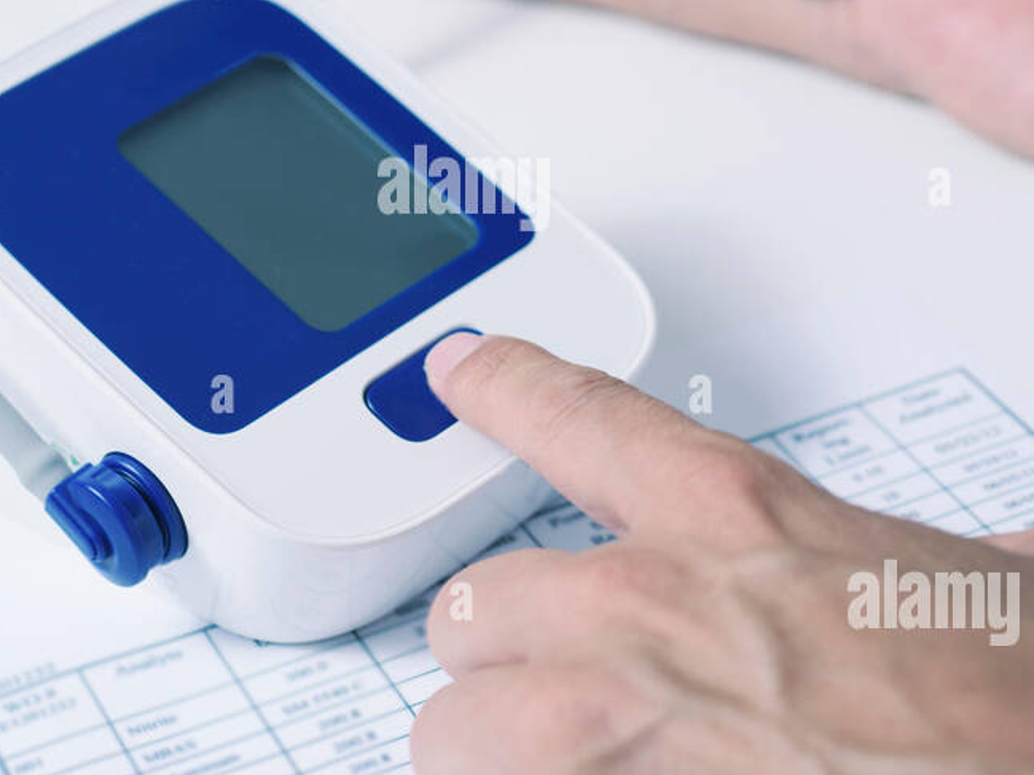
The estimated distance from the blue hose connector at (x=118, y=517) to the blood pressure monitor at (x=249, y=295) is 5.3 cm.
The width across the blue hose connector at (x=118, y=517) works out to 1.8 cm.
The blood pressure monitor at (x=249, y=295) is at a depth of 50.9 cm.
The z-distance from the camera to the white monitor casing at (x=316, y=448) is 48.8 cm.
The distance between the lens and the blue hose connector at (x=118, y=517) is 47.7 cm.
